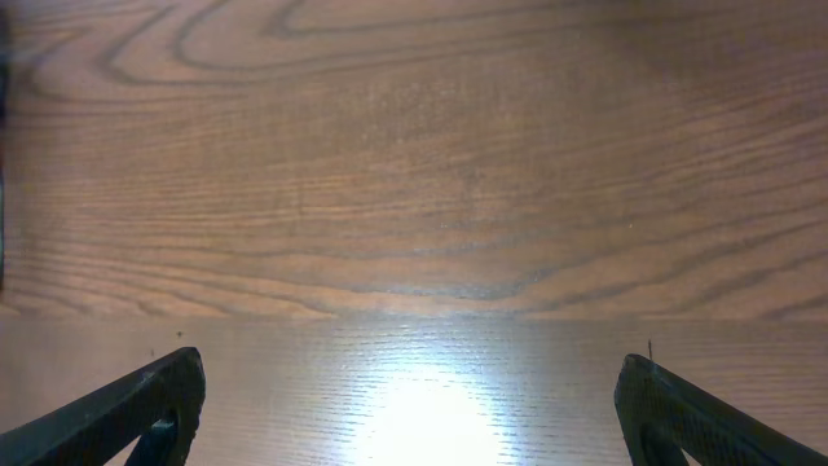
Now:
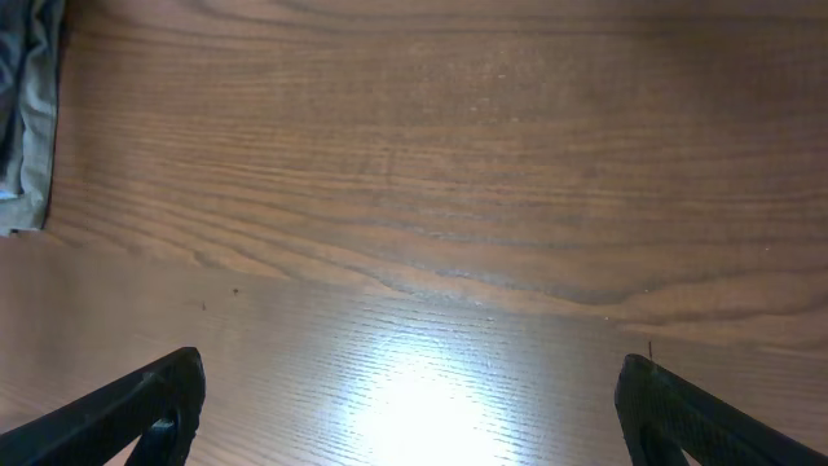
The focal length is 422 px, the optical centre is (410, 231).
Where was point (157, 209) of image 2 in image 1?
[101, 267]
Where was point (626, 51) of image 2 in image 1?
[486, 66]
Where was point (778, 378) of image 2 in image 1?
[660, 343]
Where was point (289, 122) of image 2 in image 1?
[208, 170]
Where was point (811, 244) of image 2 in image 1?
[666, 216]
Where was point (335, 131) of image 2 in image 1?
[249, 173]
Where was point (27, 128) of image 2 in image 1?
out of view
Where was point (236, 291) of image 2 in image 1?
[179, 335]
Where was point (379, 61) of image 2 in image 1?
[279, 105]
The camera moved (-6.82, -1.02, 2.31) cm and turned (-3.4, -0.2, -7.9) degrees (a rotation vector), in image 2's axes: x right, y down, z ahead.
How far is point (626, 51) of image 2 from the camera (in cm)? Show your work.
In image 1: (486, 66)
Lens distortion: small
Without the rotation = (486, 66) rotated by (3.4, 0.2, 7.9) degrees = (514, 49)
Disparity in x = 514 - 626 = -112 px
Pixels from centre = 514 - 410 = 104 px
Depth = (focal length × move right - pixels from centre × move ahead) / disparity = (422 × (-6.82) - 104 × 2.31) / (-112) = (-2878.04 - 240.24) / (-112) = -3118.28 / (-112) = 27.8 cm
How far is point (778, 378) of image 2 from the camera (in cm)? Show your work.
In image 1: (660, 343)
Lens distortion: small
Without the rotation = (660, 343) rotated by (3.4, 0.2, 7.9) degrees = (642, 350)
Disparity in x = 642 - 778 = -136 px
Pixels from centre = 642 - 410 = 232 px
Depth = (focal length × move right - pixels from centre × move ahead) / disparity = (422 × (-6.82) - 232 × 2.31) / (-136) = (-2878.04 - 535.92) / (-136) = -3413.96 / (-136) = 25.1 cm
